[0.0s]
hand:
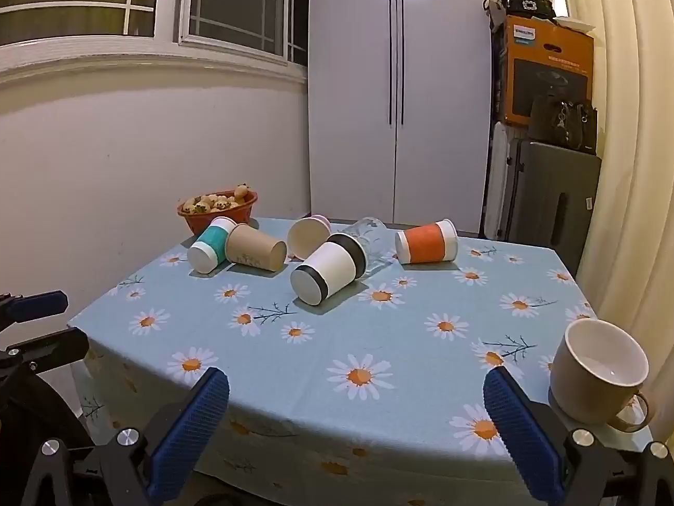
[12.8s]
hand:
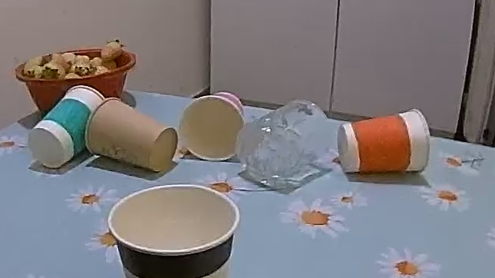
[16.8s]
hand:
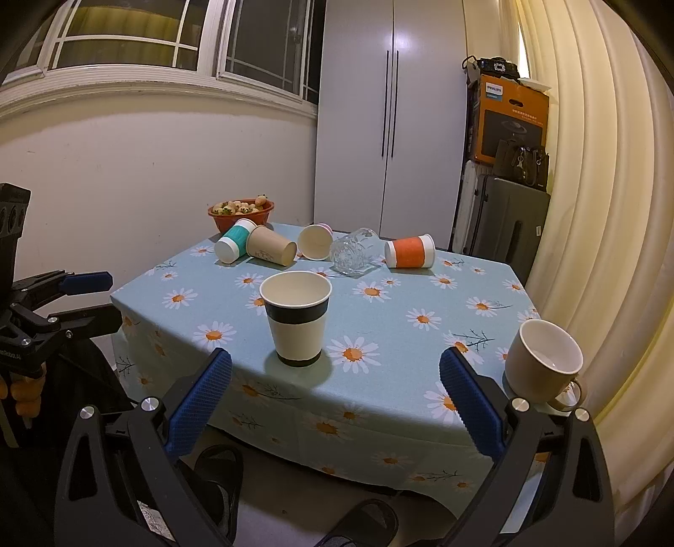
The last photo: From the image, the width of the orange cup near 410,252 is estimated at 6.4 centimetres.
